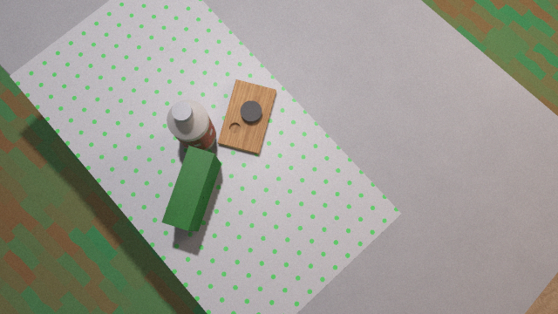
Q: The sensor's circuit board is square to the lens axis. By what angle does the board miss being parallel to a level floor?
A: roughly 10 degrees
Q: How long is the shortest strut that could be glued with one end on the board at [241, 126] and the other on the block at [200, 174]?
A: roughly 3 cm
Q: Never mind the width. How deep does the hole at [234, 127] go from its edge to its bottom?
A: roughly 1 cm
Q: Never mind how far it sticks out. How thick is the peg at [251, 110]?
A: roughly 4 cm
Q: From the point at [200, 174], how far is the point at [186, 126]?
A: roughly 8 cm
